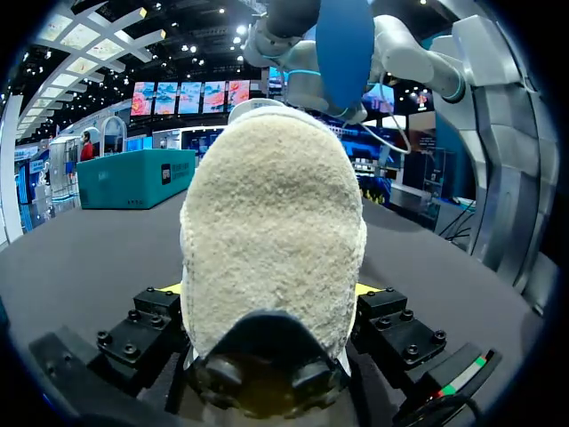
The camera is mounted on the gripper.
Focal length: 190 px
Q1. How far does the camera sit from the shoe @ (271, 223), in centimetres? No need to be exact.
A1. Approx. 6 centimetres.

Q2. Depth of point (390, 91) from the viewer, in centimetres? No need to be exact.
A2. Approx. 249 centimetres.

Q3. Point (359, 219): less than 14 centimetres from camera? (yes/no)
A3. Yes.

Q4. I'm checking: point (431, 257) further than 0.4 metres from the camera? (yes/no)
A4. No.

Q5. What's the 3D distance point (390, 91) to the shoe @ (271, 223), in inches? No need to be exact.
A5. Approx. 155 inches.

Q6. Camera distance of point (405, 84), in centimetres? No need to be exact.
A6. Approx. 273 centimetres.

